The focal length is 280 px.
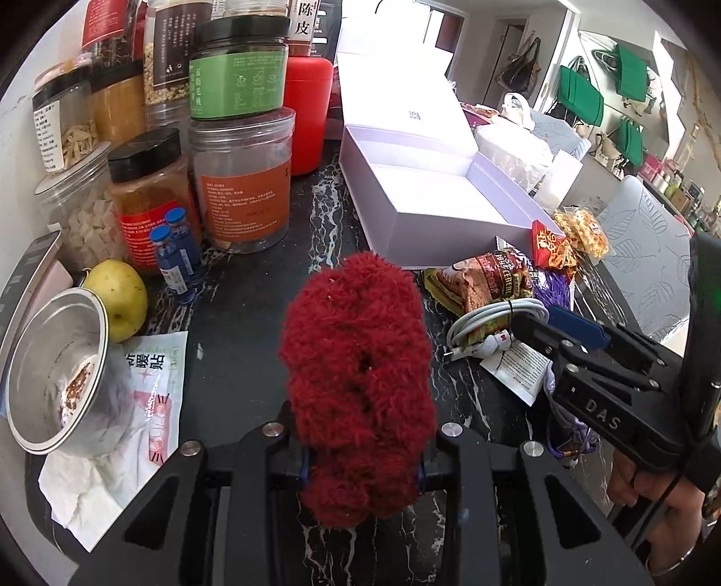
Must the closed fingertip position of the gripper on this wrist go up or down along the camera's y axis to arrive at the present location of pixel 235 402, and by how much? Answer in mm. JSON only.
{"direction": "down", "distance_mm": 22}

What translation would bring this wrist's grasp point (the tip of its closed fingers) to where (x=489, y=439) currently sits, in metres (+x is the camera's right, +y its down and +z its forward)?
(0.087, 0.055, 0.024)

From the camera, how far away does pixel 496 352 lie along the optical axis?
0.608 ft

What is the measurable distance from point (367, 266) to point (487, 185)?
0.370m

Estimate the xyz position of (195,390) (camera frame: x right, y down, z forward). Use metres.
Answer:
(-0.100, 0.052, 0.142)

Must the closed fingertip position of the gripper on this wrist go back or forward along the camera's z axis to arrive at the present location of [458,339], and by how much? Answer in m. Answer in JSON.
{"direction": "forward", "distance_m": 0.052}

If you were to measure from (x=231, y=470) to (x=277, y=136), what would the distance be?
7.55 inches

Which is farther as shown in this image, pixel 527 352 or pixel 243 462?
pixel 527 352

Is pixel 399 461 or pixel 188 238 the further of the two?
pixel 188 238

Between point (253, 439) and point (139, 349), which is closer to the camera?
point (253, 439)

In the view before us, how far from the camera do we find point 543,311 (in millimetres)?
167

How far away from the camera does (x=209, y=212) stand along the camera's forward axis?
185mm

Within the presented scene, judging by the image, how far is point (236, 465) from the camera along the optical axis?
61mm

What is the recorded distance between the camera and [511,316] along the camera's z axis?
0.167 meters

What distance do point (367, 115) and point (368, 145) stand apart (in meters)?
0.047

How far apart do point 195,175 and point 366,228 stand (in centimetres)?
16.1

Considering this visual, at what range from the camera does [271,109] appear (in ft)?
0.488

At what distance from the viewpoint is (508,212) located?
331 millimetres

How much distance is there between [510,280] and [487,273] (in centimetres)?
1.9

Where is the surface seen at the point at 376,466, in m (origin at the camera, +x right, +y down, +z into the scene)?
(0.005, 0.043, 0.065)

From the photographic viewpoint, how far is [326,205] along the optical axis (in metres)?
0.281

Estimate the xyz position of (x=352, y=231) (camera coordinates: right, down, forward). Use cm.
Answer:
(-0.6, -7.1, 26.0)

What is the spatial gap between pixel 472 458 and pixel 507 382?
13.8cm

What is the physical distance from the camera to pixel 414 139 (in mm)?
344

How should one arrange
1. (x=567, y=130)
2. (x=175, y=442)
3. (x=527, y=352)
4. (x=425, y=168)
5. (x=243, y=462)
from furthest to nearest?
(x=567, y=130) > (x=425, y=168) > (x=527, y=352) > (x=175, y=442) > (x=243, y=462)

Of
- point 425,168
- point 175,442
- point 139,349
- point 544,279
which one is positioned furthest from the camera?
point 425,168

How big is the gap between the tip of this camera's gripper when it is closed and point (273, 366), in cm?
6.3
